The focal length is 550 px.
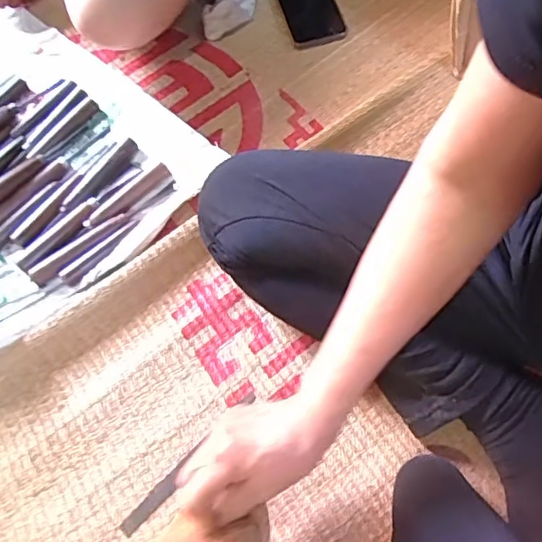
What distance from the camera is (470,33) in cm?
60.5

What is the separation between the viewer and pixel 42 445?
563 millimetres

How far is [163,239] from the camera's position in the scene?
0.607 meters

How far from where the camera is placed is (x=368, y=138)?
65.5 cm

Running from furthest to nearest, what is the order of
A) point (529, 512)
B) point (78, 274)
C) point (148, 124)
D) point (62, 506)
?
point (148, 124) → point (78, 274) → point (62, 506) → point (529, 512)

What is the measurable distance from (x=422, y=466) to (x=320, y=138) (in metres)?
0.367

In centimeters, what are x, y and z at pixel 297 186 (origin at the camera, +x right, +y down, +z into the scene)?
(2.4, -7.8, 49.0)

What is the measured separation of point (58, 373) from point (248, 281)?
9.15 inches

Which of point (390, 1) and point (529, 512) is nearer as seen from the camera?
point (529, 512)

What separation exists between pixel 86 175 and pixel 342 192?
1.121 feet

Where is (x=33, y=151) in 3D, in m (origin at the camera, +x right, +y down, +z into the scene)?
(-0.289, -0.151, 0.681)

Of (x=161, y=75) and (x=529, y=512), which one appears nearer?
(x=529, y=512)

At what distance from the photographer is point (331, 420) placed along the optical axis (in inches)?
16.16

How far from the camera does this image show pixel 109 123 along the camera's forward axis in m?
0.701

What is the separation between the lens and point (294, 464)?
415 mm

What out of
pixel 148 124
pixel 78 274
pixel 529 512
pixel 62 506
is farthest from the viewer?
pixel 148 124

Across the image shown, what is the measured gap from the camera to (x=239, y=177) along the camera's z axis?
0.508 m

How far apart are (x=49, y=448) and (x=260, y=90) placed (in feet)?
1.542

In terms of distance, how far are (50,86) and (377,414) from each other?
1.906 feet

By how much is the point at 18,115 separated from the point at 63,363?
1.073ft

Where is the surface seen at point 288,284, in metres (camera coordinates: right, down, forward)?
(0.017, 0.009, 0.503)

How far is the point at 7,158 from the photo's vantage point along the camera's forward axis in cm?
68.5
